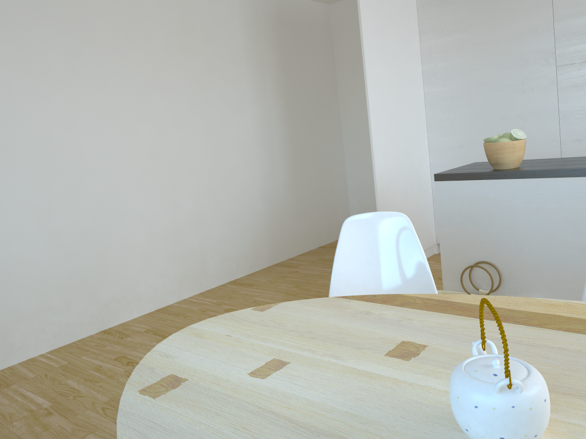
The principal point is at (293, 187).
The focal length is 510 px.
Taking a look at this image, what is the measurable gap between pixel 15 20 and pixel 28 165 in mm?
927

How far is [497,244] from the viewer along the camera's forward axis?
2.58 metres

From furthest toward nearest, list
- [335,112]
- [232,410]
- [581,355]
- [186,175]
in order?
[335,112] → [186,175] → [581,355] → [232,410]

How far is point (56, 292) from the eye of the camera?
3403 millimetres

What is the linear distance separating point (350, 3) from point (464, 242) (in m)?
3.80

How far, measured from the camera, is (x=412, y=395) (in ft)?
3.10

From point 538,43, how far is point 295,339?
3.62m

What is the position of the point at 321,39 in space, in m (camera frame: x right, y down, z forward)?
(0.32, -1.67, 5.70)

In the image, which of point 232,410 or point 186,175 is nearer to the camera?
point 232,410

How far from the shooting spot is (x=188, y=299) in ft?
13.7

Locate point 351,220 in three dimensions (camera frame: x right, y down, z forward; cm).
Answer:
(23, 13, 202)

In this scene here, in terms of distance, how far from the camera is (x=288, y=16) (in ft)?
17.3

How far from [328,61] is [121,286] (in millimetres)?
3423

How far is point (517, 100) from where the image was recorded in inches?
162

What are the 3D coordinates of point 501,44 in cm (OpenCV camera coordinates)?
(170, -117, 413)

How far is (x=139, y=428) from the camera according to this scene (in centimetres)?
93

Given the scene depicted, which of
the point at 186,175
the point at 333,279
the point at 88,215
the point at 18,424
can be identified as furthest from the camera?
the point at 186,175

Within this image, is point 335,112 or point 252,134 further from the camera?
point 335,112

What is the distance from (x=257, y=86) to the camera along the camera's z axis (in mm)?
4906

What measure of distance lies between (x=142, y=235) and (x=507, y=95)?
3.14m

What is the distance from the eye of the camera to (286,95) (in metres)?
5.23

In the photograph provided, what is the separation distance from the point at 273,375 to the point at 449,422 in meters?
0.38

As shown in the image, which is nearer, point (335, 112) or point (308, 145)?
point (308, 145)
